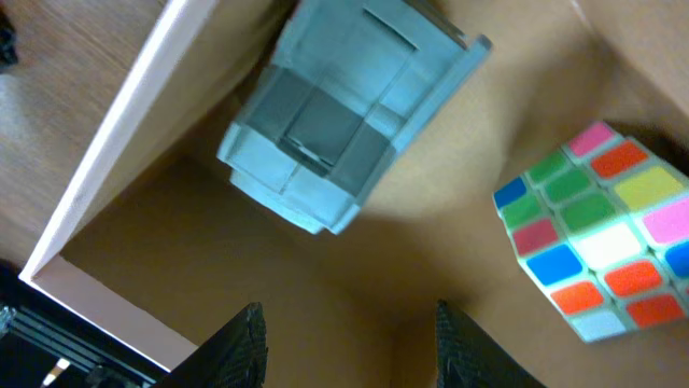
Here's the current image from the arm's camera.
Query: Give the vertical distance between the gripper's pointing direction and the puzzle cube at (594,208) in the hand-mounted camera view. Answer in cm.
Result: 1.4 up
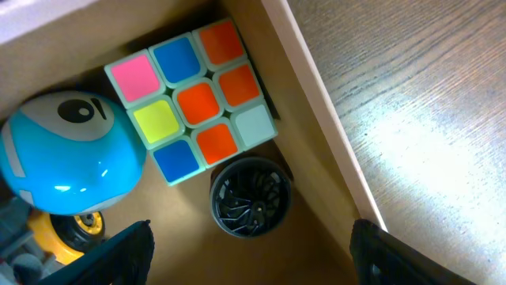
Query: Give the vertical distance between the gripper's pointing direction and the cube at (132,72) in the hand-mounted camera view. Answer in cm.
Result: 5.2 up
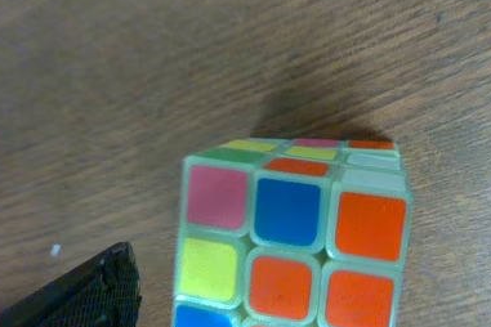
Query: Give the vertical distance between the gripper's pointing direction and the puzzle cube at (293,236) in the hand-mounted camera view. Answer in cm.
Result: 0.3 up
